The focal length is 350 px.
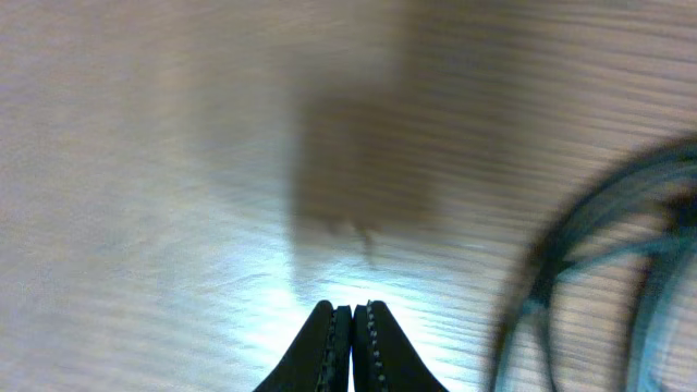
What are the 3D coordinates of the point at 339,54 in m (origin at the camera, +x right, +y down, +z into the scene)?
(-0.004, -0.046, 0.115)

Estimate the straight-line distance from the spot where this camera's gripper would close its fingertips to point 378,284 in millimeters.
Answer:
32

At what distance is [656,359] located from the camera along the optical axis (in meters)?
0.12

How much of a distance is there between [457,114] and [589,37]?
0.05 metres

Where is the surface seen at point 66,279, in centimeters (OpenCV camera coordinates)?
(-10.7, 3.1, 13.1)

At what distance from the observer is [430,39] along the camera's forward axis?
0.11m

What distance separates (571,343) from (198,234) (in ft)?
0.46

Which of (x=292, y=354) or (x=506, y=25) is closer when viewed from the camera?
(x=292, y=354)

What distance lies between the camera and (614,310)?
123mm

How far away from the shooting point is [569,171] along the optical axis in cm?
11.7

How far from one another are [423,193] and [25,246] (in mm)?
147

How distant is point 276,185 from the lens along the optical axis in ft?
0.40

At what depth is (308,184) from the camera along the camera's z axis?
122 mm

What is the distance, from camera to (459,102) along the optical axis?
4.54 inches

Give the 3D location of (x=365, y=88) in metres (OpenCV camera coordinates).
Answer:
(0.005, -0.036, 0.116)

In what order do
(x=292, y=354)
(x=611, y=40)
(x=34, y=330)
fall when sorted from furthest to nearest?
(x=34, y=330) → (x=611, y=40) → (x=292, y=354)

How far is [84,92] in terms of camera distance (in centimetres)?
12.1

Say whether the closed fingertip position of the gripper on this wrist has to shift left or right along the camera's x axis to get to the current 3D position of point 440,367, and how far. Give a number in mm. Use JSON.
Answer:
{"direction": "right", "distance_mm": 34}

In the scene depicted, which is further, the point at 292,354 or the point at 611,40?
the point at 611,40

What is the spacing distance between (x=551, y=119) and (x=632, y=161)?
31 mm

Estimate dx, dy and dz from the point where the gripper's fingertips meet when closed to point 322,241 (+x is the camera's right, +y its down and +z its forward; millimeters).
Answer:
(-9, -18, 29)

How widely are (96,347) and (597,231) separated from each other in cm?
18.8

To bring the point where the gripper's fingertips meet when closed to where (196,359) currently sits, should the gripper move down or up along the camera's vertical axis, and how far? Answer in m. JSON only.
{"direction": "down", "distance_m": 0.028}

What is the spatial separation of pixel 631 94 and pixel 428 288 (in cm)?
9.1

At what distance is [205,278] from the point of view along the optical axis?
12.8cm

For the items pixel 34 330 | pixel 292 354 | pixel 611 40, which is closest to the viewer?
pixel 292 354
